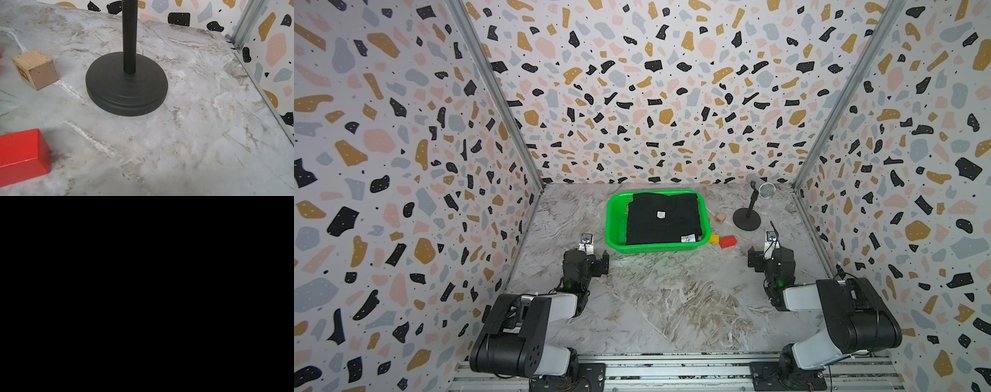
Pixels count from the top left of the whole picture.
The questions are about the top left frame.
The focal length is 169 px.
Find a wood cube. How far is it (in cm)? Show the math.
Position in the image: (35, 69)
Endpoints: (20, 76), (52, 59)
Span in the image = sqrt((52 - 20)^2 + (76 - 59)^2) = 36 px
Physical span ≈ 4.1 cm
Depth = focal length * physical span / span in the image = 169 * 4.1 / 36 = 19.2 cm
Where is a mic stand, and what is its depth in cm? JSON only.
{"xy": [127, 84], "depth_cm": 21.3}
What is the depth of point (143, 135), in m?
0.198
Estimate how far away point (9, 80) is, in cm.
20.7
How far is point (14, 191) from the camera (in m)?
0.139
